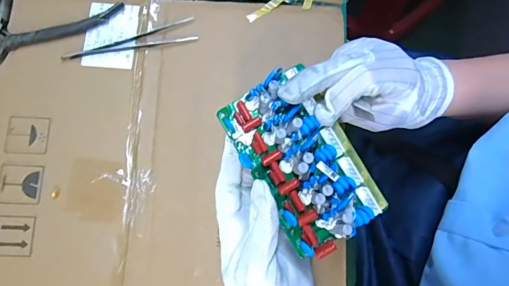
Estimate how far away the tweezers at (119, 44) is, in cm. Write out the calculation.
Edges: (61, 58), (194, 18)
Physical span across the line of sight ≈ 14.0 cm
Span in the image = √((194 − 61)² + (58 − 18)²) = 139 px
Focal length ≈ 380 px
Depth = focal length × physical span ÷ span in the image = 380 × 14.0 ÷ 139 = 38.3 cm
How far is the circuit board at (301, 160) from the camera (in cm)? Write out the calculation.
Edges: (255, 87), (348, 238)
Physical span across the line of sight ≈ 13.1 cm
Span in the image = √((348 − 255)² + (238 − 87)²) = 177 px
Depth = focal length × physical span ÷ span in the image = 380 × 13.1 ÷ 177 = 28.1 cm
